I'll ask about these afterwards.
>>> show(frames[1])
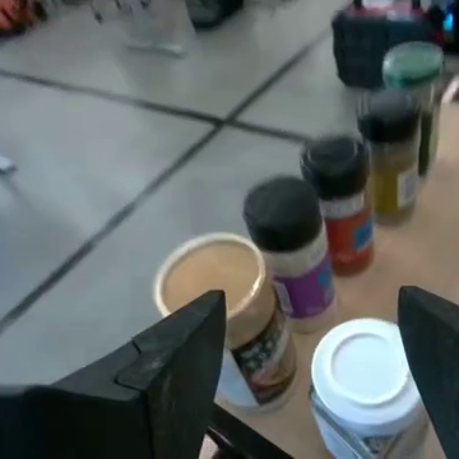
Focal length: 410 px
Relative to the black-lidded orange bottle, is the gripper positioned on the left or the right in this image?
left
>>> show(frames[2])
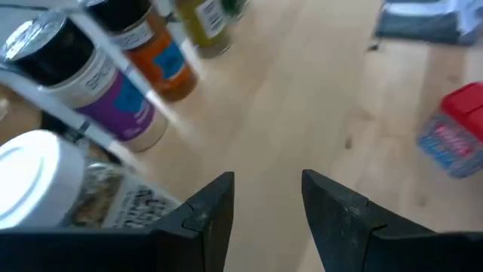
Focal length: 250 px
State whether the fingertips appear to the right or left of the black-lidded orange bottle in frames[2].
right
